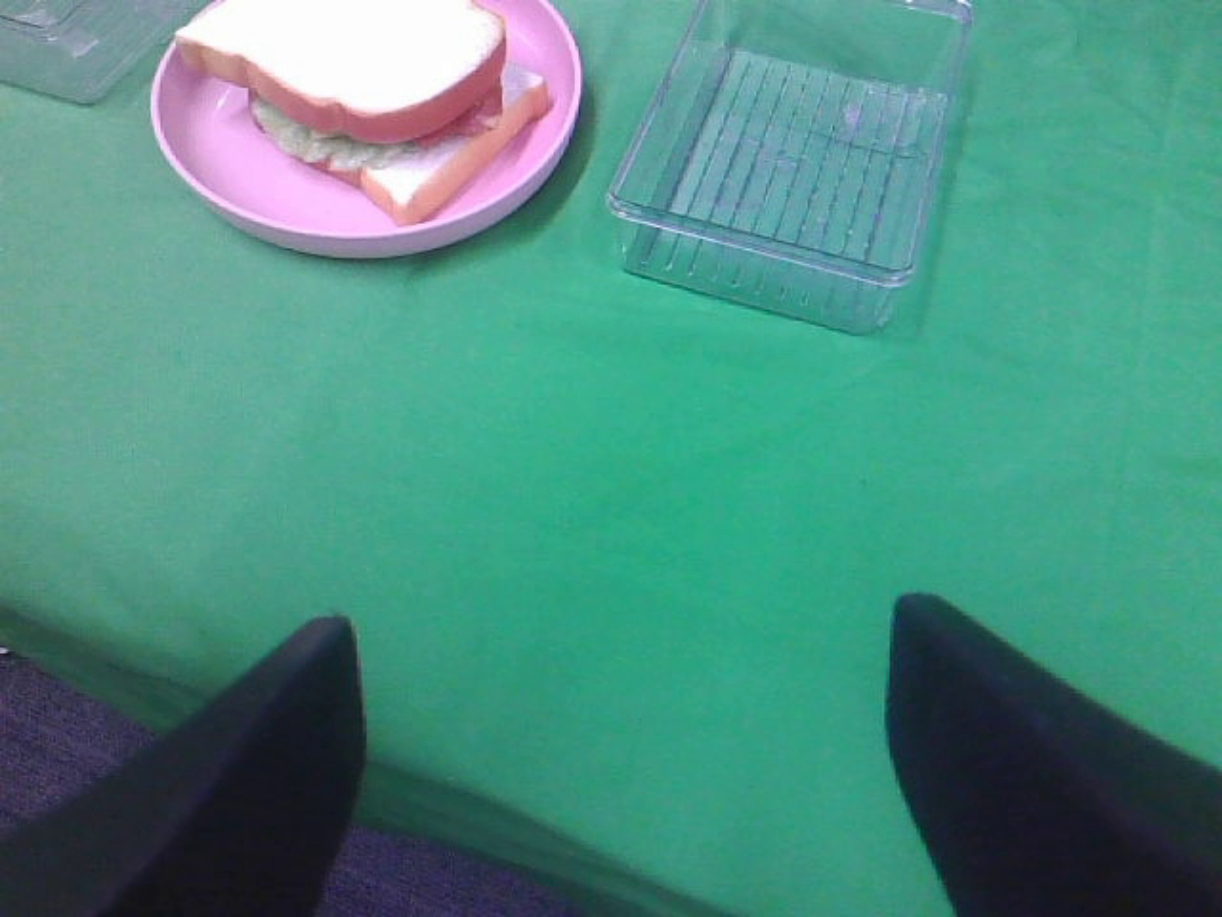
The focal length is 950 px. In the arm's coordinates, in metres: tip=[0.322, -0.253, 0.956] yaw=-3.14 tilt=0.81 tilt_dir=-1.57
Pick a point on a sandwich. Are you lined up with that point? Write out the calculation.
Sandwich: at (396, 96)
Going straight down, the gripper lands at: (597, 806)
Offset right in the picture: about -0.091 m
Offset up in the picture: about 0.298 m
Picture right, in the arm's axes = (cos(yaw), sin(yaw)) = (cos(-3.14), sin(-3.14)) = (-1.000, -0.002)
Picture up, in the arm's axes = (-sin(yaw), cos(yaw)) = (0.002, -1.000)
Move = offset right * picture right + offset up * picture up = -0.091 * (-1.000, -0.002) + 0.298 * (0.002, -1.000) = (0.092, -0.298) m
Target = tip + move = (0.322, -0.253) + (0.092, -0.298) = (0.414, -0.551) m
Distance to move = sqrt(0.092^2 + (-0.298)^2) = 0.312 m
Lined up (within 0.02 m)? 0.312 >= 0.02, so no
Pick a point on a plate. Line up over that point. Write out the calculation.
Plate: at (277, 199)
Going straight down, the gripper lands at: (597, 806)
Offset right in the picture: about -0.152 m
Offset up in the picture: about 0.271 m
Picture right, in the arm's axes = (cos(yaw), sin(yaw)) = (cos(-3.14), sin(-3.14)) = (-1.000, -0.002)
Picture up, in the arm's axes = (-sin(yaw), cos(yaw)) = (0.002, -1.000)
Move = offset right * picture right + offset up * picture up = -0.152 * (-1.000, -0.002) + 0.271 * (0.002, -1.000) = (0.153, -0.271) m
Target = tip + move = (0.322, -0.253) + (0.153, -0.271) = (0.475, -0.524) m
Distance to move = sqrt(0.153^2 + (-0.271)^2) = 0.311 m
Lined up before moving (within 0.02 m)? 0.311 >= 0.02, so no
